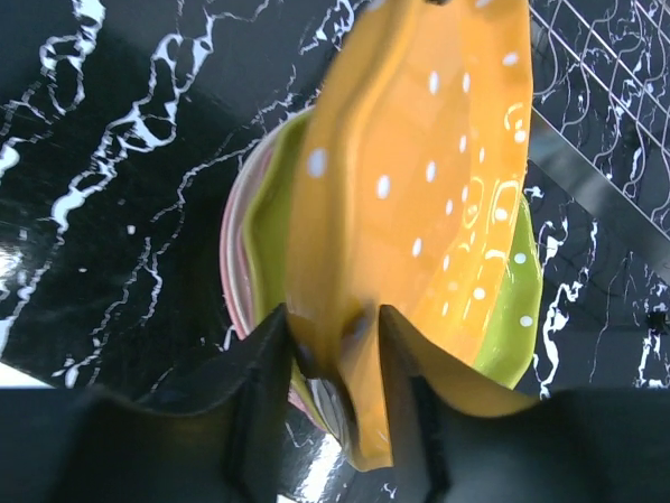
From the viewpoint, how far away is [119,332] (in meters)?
0.217

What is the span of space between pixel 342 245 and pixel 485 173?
12.7 centimetres

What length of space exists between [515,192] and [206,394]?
0.205 meters

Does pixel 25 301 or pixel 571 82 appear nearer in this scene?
pixel 25 301

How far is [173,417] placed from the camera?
0.044 m

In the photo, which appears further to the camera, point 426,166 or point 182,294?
point 182,294

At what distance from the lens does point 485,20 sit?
0.585 ft

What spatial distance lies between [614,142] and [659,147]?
0.271ft

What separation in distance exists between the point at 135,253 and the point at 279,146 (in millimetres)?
96

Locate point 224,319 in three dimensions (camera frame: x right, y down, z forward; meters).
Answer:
(-0.060, 0.037, 0.240)

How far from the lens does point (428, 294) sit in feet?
0.645

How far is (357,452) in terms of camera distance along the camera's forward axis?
0.493ft

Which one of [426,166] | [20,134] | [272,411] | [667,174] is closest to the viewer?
[272,411]

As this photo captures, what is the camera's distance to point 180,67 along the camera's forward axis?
0.256 m

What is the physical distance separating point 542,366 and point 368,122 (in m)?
0.291

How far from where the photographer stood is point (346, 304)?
13.0 centimetres

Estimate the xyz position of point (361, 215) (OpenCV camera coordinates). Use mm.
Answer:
(8, -11, 131)

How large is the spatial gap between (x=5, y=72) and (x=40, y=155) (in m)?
0.044

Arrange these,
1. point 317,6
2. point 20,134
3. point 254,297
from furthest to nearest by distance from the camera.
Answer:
point 317,6 > point 20,134 > point 254,297

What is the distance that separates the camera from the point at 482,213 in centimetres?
22.6

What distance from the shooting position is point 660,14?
52.7 cm

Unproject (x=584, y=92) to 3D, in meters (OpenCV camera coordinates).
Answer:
(0.246, -0.157, 0.427)

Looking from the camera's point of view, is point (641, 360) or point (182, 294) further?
point (641, 360)
